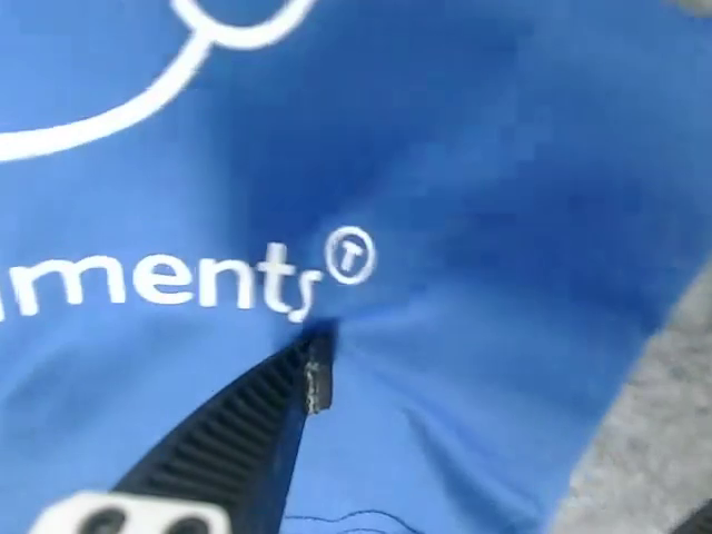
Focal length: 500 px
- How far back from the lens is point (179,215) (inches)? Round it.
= 5
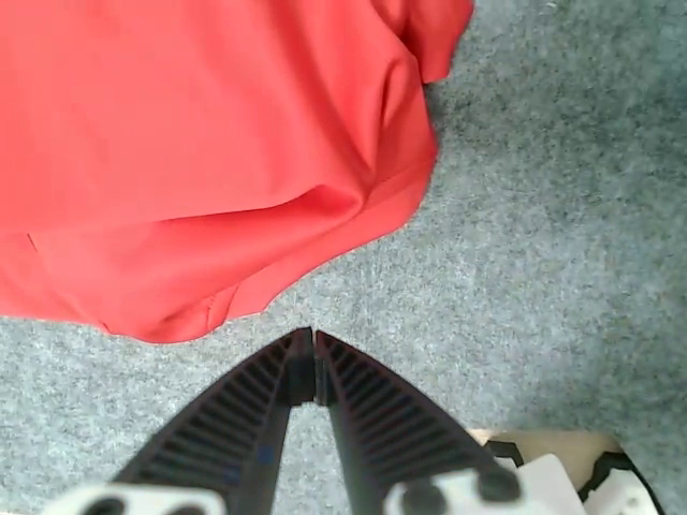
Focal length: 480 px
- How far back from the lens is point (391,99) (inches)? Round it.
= 7
